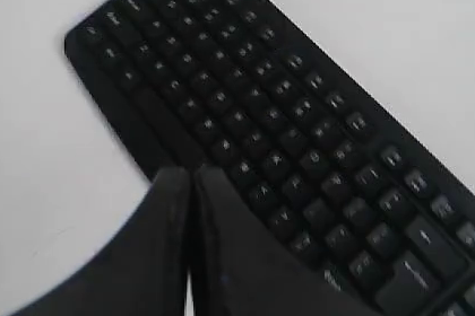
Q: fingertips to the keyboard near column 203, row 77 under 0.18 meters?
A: no
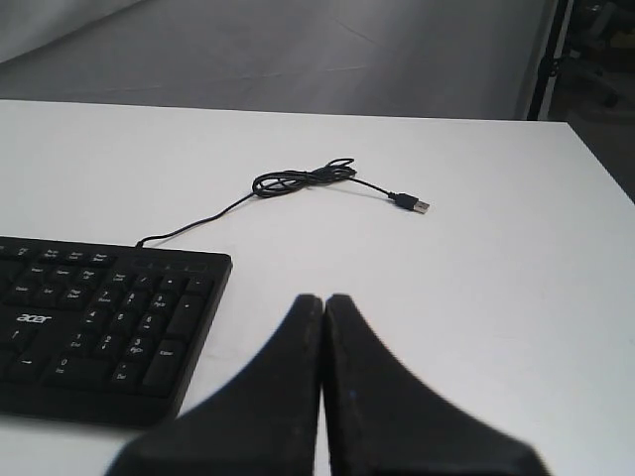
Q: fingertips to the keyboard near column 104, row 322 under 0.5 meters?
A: yes
